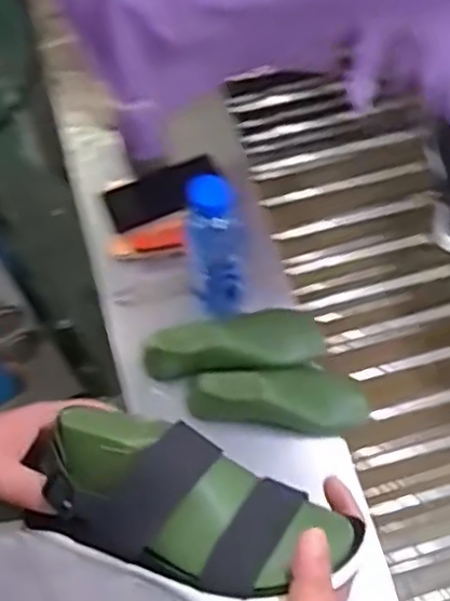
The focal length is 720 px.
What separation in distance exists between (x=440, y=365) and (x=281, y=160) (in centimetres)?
39.9

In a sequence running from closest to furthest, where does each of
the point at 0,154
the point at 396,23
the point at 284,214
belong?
the point at 396,23, the point at 284,214, the point at 0,154

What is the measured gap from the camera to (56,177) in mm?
1867

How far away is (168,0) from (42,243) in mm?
1163

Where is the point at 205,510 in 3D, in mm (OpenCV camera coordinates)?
(-12, 130, 433)

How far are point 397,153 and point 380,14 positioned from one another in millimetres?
236

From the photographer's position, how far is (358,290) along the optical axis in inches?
41.07

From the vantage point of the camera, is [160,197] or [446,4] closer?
[446,4]

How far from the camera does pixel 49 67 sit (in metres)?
1.101

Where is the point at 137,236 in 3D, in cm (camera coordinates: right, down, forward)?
(-11.1, -7.9, 95.8)

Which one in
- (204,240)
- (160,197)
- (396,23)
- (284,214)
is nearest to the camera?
(204,240)

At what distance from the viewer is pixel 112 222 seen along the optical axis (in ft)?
3.243

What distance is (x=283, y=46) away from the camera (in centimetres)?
91.3

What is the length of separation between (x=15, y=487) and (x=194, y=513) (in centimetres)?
12.2

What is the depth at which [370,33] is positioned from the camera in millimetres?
898

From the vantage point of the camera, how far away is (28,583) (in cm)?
34.1

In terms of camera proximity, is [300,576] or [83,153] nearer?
[300,576]

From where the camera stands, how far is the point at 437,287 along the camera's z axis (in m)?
1.022

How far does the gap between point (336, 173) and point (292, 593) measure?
2.601ft

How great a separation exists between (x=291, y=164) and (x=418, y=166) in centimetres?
18.6

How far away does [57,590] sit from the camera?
0.352 m

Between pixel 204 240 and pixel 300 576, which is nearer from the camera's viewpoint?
pixel 300 576

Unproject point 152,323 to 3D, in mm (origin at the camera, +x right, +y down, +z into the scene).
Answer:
(-92, 31, 937)
